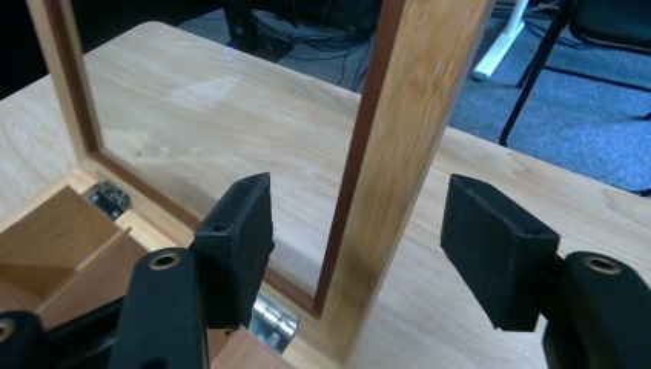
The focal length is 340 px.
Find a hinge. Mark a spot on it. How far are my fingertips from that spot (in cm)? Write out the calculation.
Where the fingertips would meet: at (351, 203), depth ≈ 11.2 cm
Hinge: at (109, 199), depth ≈ 22.0 cm
Ahead = object depth − fingertip depth = 22.0 − 11.2 = 10.8 cm
Right of the fingertips ≈ -15.2 cm
Down from the fingertips ≈ 0.3 cm
Straight-line distance = √(ahead² + right² + down²) = √(10.8² + (-15.2)² + 0.3²) = 18.6 cm
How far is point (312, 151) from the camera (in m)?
0.334
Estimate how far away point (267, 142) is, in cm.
34.5
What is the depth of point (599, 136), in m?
1.120
